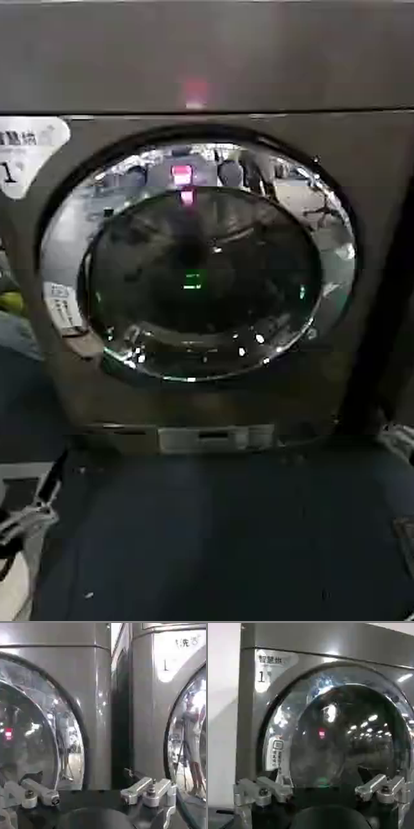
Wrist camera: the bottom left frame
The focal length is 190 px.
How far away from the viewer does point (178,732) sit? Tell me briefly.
I'd estimate 51.6 centimeters.
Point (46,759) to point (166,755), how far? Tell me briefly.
Just about 32.5 centimeters.
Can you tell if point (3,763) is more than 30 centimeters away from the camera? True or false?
true
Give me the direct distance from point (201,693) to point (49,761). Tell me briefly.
Around 43.8 centimeters, point to point.
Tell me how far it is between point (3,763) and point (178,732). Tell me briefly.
It comes to 49.4 centimeters.
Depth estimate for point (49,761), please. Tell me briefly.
49.9 centimeters, roughly.
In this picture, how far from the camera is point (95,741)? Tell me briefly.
Looks like 53.2 centimeters.
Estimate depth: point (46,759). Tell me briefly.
I'd say 50.1 centimeters.
